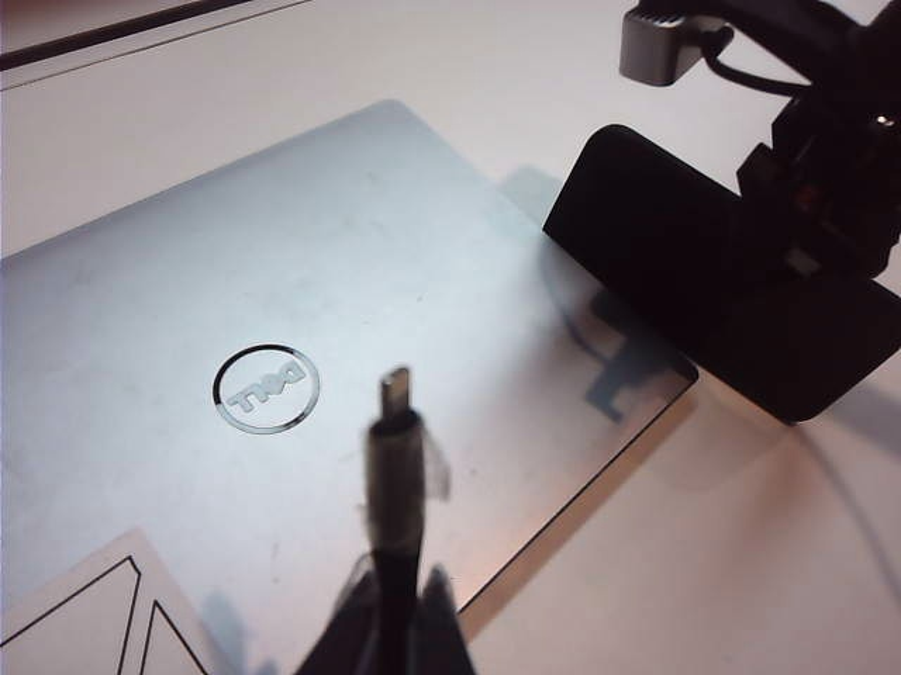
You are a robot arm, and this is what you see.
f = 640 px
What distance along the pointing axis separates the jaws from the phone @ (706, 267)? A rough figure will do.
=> about 21 centimetres
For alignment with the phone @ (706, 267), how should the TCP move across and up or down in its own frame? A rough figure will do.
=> right 12 centimetres / down 3 centimetres
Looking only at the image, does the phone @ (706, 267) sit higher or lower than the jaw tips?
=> higher
